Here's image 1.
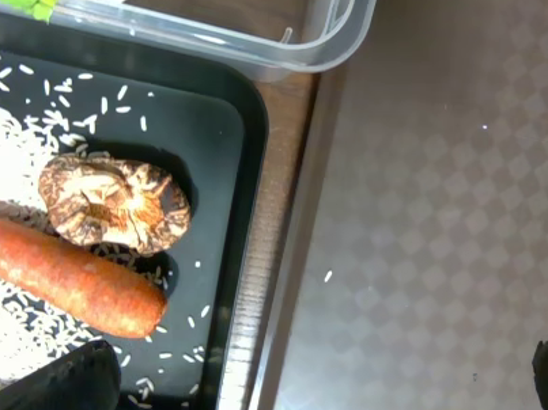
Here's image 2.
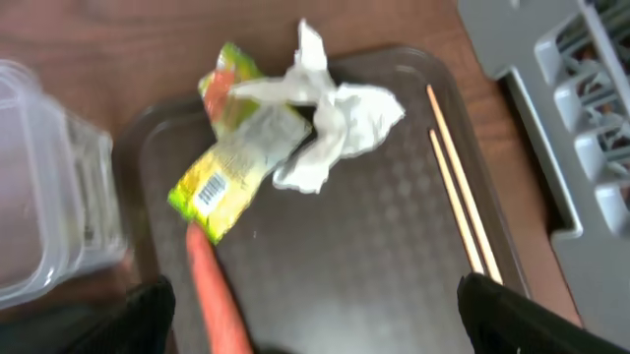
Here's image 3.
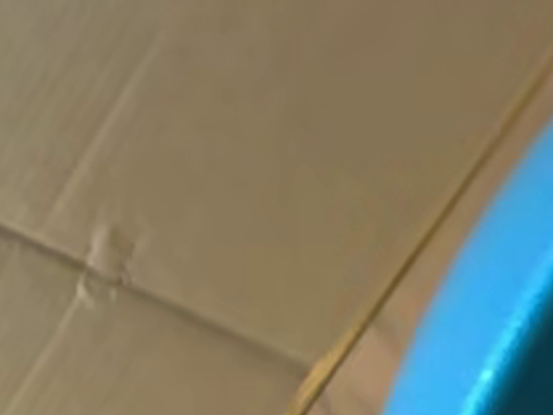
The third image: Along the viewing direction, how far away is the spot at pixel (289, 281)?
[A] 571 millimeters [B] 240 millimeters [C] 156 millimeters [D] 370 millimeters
[A]
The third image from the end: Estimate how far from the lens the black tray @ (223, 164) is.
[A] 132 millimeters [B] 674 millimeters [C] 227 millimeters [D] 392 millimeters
[C]
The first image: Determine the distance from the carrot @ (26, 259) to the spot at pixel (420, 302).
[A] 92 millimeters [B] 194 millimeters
[B]
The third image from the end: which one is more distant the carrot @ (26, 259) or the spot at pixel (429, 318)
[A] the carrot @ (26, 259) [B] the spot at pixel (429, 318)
[B]
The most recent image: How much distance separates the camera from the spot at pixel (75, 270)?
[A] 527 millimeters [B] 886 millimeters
[A]
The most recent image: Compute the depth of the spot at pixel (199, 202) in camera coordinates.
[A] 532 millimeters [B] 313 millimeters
[A]
